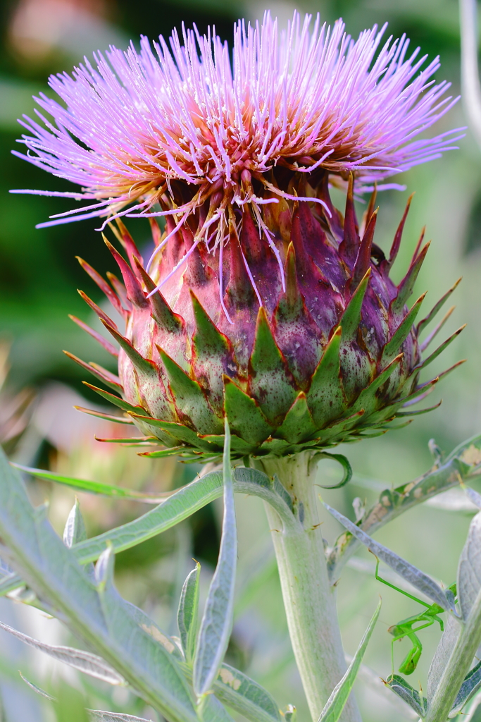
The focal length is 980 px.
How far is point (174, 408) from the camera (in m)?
0.157
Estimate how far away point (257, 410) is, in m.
0.151
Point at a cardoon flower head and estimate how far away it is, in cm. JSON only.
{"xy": [251, 230], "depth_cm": 16.2}
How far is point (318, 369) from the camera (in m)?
0.151
